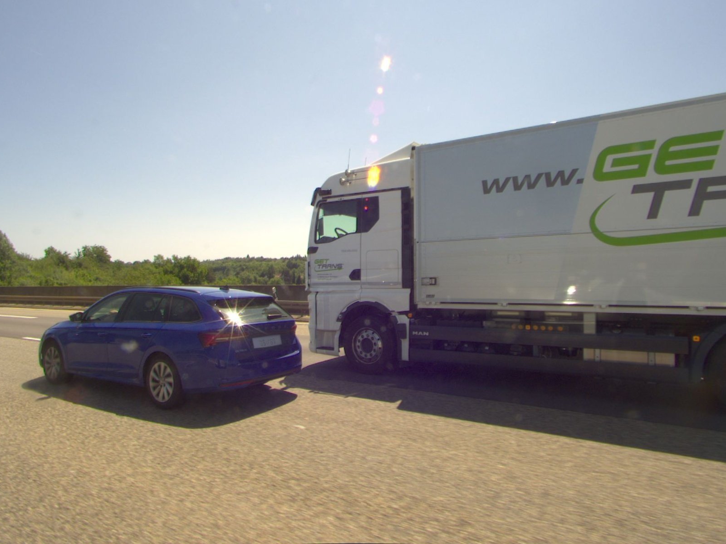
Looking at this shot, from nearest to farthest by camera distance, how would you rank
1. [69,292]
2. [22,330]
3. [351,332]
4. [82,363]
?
[82,363] → [351,332] → [22,330] → [69,292]

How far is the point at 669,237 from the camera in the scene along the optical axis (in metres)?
5.46

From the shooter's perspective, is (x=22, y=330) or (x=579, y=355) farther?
(x=22, y=330)

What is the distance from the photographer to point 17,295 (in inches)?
1253

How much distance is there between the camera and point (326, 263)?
26.5 ft

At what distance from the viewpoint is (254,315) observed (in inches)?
207

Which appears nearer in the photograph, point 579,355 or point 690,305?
point 690,305

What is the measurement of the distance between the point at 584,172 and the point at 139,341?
613 centimetres

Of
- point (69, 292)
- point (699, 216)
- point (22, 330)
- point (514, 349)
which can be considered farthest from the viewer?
point (69, 292)

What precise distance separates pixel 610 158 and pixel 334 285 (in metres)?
4.54

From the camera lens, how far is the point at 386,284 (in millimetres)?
7408

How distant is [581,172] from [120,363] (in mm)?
6526

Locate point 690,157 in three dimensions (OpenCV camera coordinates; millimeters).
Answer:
(3883, -1309, 5404)

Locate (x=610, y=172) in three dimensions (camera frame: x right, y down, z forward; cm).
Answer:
(317, -123, 582)

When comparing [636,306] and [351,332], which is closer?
[636,306]

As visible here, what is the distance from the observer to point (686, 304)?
536cm

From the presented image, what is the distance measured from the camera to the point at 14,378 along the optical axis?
699 cm

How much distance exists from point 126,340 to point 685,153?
23.9 feet

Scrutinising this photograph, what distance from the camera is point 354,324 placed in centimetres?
817

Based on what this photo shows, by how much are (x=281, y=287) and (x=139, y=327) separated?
15070 mm

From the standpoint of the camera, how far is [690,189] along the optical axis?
5391 mm

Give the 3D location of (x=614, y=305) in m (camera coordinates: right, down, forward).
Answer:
(3.17, 0.41, 5.72)

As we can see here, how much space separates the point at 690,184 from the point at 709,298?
1.33m
